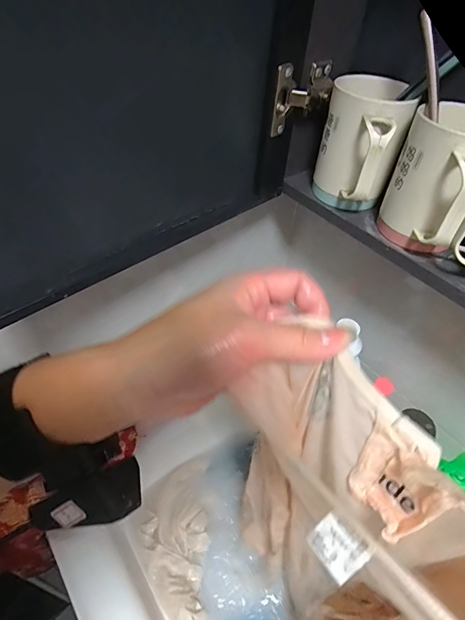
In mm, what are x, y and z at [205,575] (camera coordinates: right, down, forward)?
(-36, 349, 488)

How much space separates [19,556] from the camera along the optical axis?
20.13 inches

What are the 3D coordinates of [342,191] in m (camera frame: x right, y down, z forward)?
(0.109, -0.118, 0.369)

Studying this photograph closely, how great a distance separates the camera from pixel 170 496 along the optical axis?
0.55m

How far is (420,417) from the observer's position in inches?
17.67

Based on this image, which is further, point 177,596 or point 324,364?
point 177,596

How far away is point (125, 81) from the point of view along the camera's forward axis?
228mm

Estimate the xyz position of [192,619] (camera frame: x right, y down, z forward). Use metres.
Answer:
(-0.048, 0.371, 0.444)

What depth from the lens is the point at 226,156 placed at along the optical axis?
0.37 meters

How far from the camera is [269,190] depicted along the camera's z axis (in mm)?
411

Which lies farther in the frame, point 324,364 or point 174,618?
point 174,618

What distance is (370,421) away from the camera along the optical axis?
22.1cm

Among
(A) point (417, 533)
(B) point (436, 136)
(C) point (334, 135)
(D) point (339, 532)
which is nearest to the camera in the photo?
(D) point (339, 532)

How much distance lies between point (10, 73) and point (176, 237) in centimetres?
22.5

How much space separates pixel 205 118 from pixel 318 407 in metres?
0.28

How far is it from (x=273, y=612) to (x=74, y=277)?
1.555 ft

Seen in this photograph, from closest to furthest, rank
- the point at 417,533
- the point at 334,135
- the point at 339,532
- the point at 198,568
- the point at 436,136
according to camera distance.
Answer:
the point at 339,532, the point at 417,533, the point at 436,136, the point at 334,135, the point at 198,568

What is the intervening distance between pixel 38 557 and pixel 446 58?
0.75m

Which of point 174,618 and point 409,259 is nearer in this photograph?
point 409,259

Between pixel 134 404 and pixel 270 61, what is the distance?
30.8 cm

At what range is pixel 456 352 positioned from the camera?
51.3 cm

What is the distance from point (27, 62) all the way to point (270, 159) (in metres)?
0.28

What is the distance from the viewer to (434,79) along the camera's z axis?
304 millimetres
